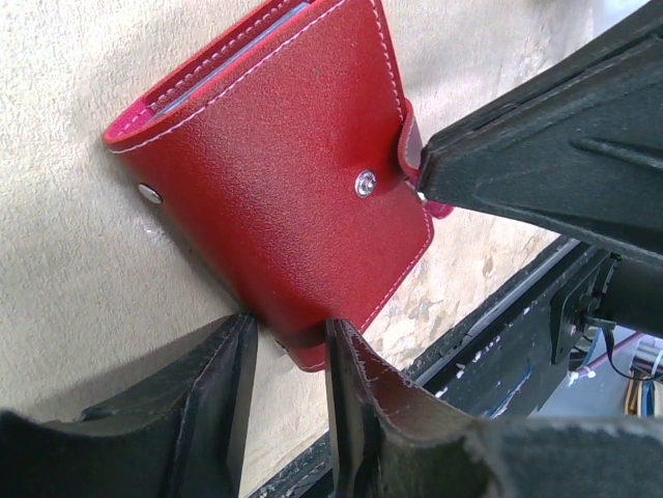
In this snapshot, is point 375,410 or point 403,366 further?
point 403,366

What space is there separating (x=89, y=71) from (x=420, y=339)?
19.6cm

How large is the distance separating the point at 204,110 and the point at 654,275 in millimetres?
423

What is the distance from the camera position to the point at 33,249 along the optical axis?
0.10 meters

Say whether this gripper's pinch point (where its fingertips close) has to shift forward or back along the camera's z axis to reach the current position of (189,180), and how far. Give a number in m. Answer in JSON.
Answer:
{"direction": "back", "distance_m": 0.041}

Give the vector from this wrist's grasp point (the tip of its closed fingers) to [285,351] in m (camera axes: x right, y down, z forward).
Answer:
(-0.004, 0.014, 0.023)

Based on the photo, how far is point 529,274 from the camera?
0.33 meters

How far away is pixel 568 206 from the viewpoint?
0.398 ft

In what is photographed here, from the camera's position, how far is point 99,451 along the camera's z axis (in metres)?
0.04

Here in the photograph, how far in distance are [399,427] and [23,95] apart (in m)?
0.10

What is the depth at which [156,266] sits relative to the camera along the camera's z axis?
12.4cm

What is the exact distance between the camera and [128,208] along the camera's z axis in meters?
0.11

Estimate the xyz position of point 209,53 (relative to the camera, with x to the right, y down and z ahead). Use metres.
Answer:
(-0.032, -0.050, 0.114)

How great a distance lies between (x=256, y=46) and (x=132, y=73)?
0.103 feet

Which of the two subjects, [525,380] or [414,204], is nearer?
[414,204]

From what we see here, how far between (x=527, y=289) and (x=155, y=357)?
28.7 centimetres

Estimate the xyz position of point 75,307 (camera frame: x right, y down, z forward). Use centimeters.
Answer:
(-6.6, 1.5, 11.0)

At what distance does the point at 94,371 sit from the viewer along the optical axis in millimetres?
118

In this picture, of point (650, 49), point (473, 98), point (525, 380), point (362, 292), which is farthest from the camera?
point (525, 380)

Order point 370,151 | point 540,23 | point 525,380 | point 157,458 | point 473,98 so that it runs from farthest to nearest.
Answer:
point 525,380
point 540,23
point 473,98
point 370,151
point 157,458

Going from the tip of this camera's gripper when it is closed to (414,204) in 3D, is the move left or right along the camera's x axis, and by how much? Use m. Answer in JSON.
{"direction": "right", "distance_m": 0.044}

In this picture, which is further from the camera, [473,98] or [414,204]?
[473,98]

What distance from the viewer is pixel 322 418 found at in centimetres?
19.7

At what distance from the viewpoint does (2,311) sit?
0.325 feet

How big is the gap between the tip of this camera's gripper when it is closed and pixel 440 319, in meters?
0.13

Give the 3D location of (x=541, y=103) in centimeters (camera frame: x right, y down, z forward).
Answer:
(5.1, -3.5, 10.9)

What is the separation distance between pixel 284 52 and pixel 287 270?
0.196 feet
